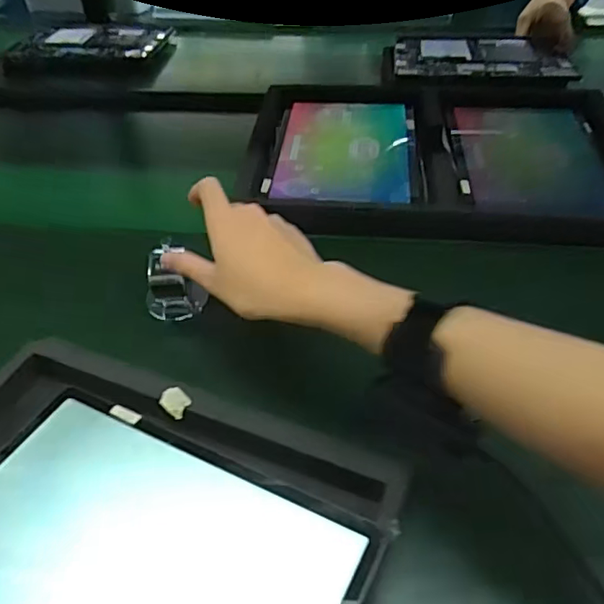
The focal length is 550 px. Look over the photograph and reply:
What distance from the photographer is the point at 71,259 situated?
758 millimetres

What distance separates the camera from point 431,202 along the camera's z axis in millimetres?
577

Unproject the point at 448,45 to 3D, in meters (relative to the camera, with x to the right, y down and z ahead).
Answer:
(0.248, -0.433, 0.934)

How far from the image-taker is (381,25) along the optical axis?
1.15m

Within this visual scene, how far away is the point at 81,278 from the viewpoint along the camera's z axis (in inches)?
30.05

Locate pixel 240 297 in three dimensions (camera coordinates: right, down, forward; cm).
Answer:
(-4.2, -0.3, 37.3)

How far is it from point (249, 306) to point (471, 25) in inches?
53.18

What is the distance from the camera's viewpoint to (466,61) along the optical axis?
880mm

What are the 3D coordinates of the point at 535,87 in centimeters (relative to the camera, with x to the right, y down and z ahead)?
(33.7, -30.9, 79.7)

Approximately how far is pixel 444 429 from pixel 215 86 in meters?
0.80

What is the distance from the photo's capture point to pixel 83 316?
29.93 inches

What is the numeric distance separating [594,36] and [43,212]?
4.379 ft

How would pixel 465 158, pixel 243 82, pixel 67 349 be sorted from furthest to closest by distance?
pixel 243 82 → pixel 465 158 → pixel 67 349

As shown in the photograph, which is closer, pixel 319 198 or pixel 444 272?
pixel 319 198

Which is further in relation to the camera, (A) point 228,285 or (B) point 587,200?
(B) point 587,200

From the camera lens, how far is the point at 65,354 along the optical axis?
0.41 m

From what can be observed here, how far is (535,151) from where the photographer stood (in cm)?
67.1

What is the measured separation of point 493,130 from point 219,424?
0.54 metres

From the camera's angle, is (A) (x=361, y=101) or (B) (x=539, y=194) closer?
(B) (x=539, y=194)

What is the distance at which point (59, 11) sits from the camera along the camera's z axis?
1.25m

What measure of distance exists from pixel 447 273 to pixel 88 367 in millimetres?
439

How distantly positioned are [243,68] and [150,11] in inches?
15.51

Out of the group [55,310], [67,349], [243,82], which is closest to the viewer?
[67,349]
